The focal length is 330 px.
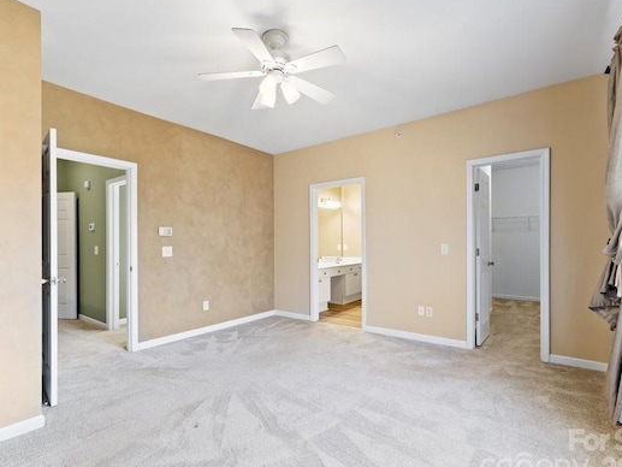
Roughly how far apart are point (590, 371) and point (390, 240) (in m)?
2.33

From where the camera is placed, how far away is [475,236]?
380cm

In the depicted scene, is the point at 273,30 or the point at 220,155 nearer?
the point at 273,30

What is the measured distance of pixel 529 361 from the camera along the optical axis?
327cm

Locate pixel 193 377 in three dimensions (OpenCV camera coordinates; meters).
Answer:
(-1.07, 1.31, 2.96)

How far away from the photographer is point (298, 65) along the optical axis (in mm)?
2352

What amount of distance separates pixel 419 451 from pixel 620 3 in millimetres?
3020

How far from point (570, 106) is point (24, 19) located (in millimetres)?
4512

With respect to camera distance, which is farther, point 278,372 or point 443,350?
point 443,350

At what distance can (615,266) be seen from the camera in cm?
229

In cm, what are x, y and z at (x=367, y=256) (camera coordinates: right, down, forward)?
(77, 32, 450)

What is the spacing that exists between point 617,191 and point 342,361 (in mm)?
2551

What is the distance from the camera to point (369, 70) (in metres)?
2.94

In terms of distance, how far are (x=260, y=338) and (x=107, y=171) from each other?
3.30 metres

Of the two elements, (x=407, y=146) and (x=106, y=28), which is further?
(x=407, y=146)

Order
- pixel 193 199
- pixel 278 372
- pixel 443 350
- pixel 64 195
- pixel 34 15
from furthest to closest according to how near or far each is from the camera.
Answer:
pixel 64 195 → pixel 193 199 → pixel 443 350 → pixel 278 372 → pixel 34 15

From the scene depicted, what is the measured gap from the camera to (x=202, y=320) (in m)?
4.41

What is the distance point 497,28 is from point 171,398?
12.0 ft

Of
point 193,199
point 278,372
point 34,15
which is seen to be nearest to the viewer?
point 34,15

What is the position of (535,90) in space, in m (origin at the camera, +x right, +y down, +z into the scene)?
(2.26, -1.43, 3.39)

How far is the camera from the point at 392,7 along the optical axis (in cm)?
218

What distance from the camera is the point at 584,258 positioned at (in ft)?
10.3

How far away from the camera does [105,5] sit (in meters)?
2.15
